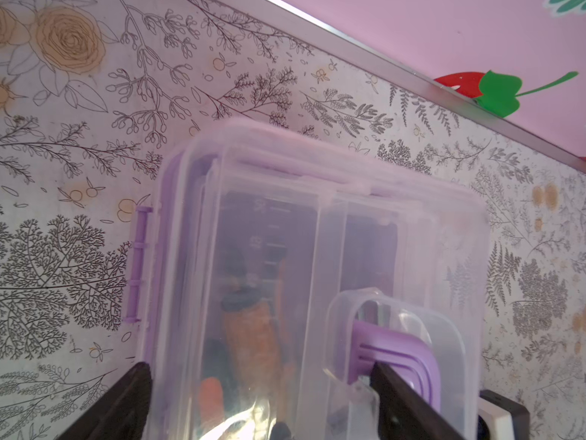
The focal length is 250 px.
If the end effector should aim straight at the metal wall rail at 420,84, what in-plane move is needed? -> Right by 18.6 cm and up by 10.0 cm
After going 40 cm forward, am I still short of the metal wall rail at 420,84? Write 1 for yes and 0 for no. -> 0
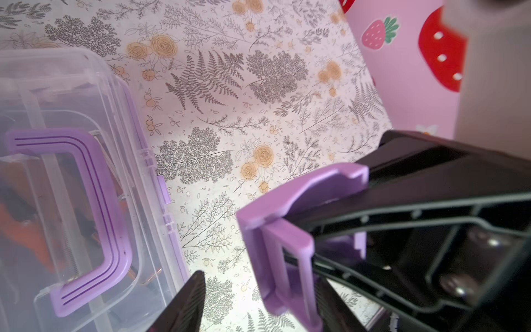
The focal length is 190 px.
If the end effector should aim straight at the purple handle at 108,201, what in-plane move is needed? -> Left by 12.0 cm and up by 0.2 cm
After going 9.8 cm forward, am I still short of the purple handle at 108,201? Write 1 for yes and 0 for no. -> 0
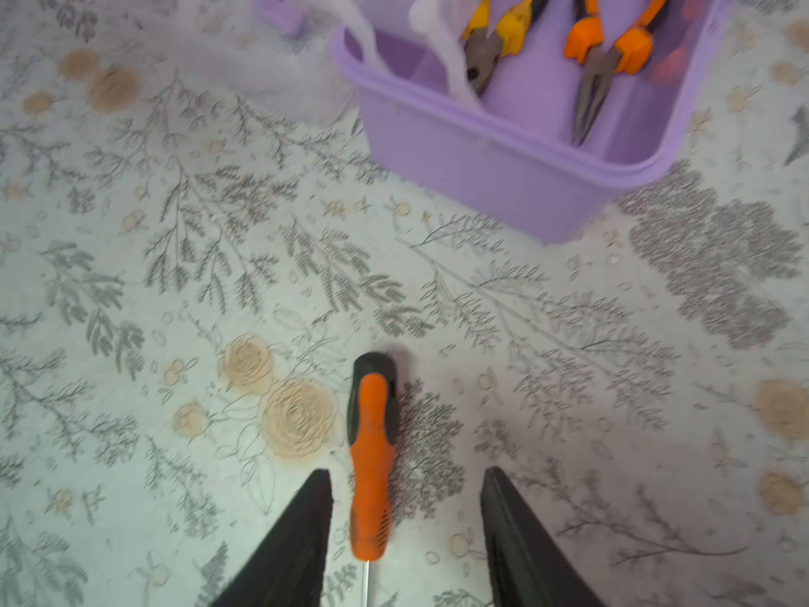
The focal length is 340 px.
After going 2 cm forward, am I still short of the screwdriver? Write 1 for yes and 0 for no. -> 1
